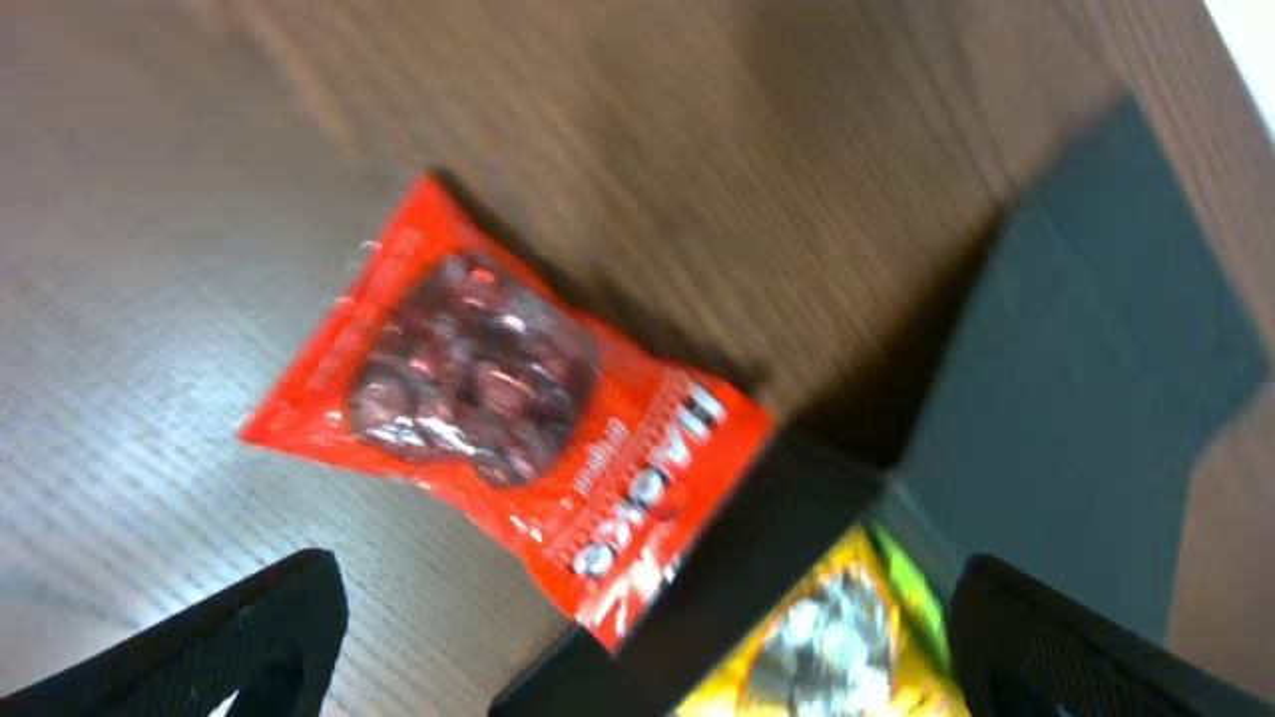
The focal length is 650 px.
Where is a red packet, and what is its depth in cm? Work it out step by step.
Position in the image: (463, 389)
Endpoints: (335, 306), (686, 551)
Size in pixels = √((686 − 335)² + (551 − 306)²) = 428 px
Actual size ≈ 16.1 cm
Distance from the camera = focal length × actual size ÷ size in pixels = 650 × 16.1 ÷ 428 = 24.5 cm
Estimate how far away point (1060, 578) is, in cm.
26.7
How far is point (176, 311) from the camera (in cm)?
23.0
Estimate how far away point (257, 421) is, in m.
0.239
